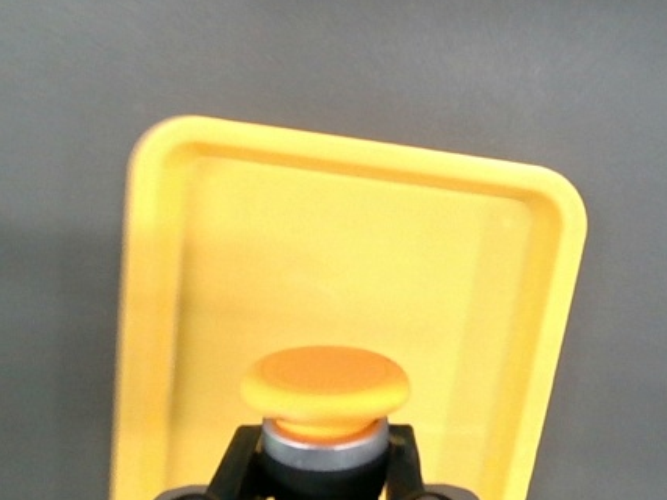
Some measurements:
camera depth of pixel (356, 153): 34.7 centimeters.
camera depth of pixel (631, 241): 37.9 centimeters.
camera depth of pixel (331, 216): 37.8 centimeters.
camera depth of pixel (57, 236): 38.9 centimeters.
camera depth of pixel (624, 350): 39.4 centimeters.
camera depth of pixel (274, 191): 37.6 centimeters.
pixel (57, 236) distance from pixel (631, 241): 36.6 centimeters.
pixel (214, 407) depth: 40.7 centimeters.
